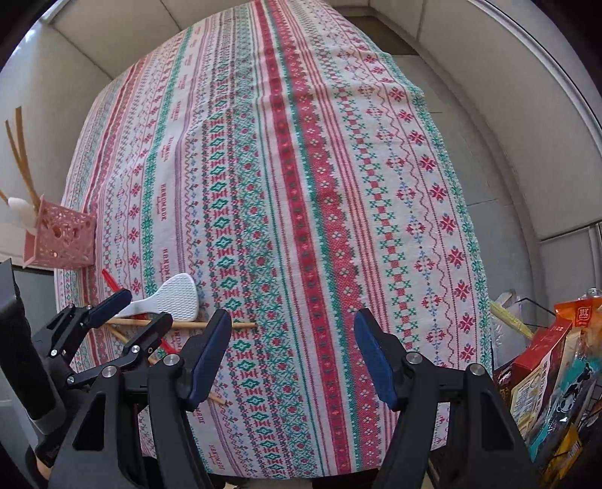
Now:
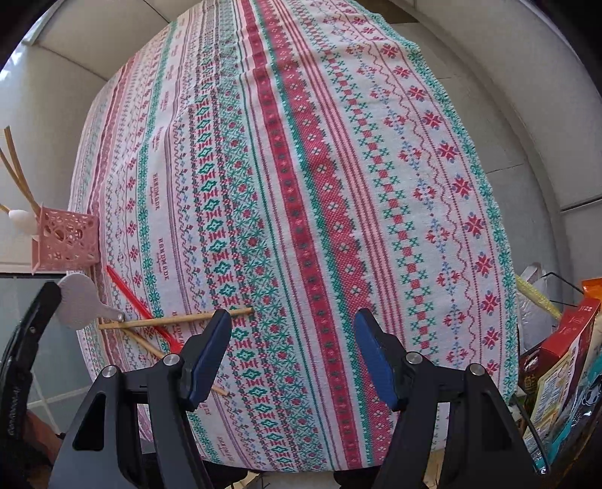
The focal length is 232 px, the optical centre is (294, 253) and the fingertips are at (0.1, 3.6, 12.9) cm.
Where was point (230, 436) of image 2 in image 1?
[223, 444]
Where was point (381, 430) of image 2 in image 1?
[370, 435]
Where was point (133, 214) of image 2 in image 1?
[136, 221]
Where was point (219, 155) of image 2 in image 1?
[232, 176]
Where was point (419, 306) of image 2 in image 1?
[405, 325]
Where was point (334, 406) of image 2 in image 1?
[327, 413]
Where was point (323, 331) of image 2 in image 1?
[321, 345]
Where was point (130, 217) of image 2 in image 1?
[133, 223]
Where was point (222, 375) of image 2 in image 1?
[220, 384]
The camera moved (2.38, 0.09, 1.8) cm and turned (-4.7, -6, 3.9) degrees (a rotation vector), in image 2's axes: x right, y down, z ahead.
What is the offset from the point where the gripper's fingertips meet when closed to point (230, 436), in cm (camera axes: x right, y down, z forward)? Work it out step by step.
In image 1: (223, 444)
Lens distortion: noticeable, but triangulation still works here
Without the rotation = (223, 444) rotated by (4.7, 6, -3.9) degrees = (264, 413)
Shift in x = 264 - 230 = 34 px
Pixels from centre = 264 - 294 = -30 px
Depth = (focal length * move right - pixels from centre * move ahead) / shift = (232 * 2.38 - (-30) * 1.8) / 34 = (552.16 - (-54)) / 34 = 606.16 / 34 = 17.8 cm
Right of the camera: about -6.6 cm
Down from the camera: about 19.0 cm
From the fingertips = (right, down, depth) - fingertips = (-6.6, 19.0, 17.8) - (0.1, 3.6, 12.9) = (-6.7, 15.4, 4.9) cm
Between the fingers? no
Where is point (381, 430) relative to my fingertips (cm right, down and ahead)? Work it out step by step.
In image 1: (370, 435)
Lens distortion: too large to triangulate
Estimated depth: about 14.0 cm
Right of the camera: about 7.3 cm
Down from the camera: about 14.6 cm
From the fingertips = (right, down, depth) - fingertips = (7.3, 14.6, 14.0) - (0.1, 3.6, 12.9) = (7.2, 11.0, 1.1) cm
Between the fingers? no
